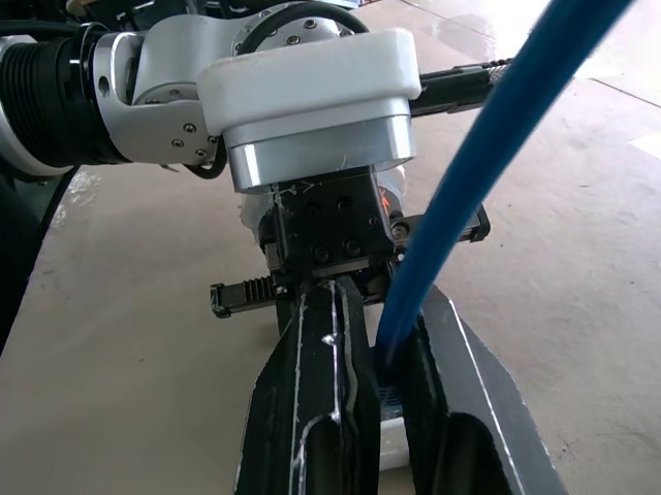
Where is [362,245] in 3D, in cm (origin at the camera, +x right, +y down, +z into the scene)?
(1.1, 0.0, 12.0)

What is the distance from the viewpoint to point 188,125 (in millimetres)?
173

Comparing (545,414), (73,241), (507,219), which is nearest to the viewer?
(545,414)

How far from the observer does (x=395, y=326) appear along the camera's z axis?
6.9 centimetres

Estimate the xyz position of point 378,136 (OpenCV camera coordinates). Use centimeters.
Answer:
(1.3, -2.6, 9.6)

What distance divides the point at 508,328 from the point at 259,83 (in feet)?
0.46

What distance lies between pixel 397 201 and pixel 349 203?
46 mm

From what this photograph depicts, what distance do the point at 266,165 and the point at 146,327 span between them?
0.560 feet

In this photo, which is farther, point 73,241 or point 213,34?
point 73,241

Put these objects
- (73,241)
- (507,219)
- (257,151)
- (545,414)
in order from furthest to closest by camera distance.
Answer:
(73,241)
(507,219)
(545,414)
(257,151)

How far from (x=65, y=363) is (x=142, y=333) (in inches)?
1.75

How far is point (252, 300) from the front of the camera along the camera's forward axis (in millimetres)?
155

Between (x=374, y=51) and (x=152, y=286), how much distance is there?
0.21 m

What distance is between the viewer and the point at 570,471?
0.12 meters

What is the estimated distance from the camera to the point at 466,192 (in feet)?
0.18

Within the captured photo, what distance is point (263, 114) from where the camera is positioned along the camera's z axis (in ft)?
0.29

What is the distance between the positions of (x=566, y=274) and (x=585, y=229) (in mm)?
32

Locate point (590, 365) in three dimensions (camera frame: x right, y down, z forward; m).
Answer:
(0.098, 0.044, 0.148)

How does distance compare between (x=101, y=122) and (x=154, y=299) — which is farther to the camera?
(x=154, y=299)

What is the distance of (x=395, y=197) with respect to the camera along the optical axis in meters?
0.16

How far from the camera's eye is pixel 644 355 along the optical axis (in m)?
0.15

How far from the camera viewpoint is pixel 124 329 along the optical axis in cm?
23.2

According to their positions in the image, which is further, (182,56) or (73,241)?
(73,241)
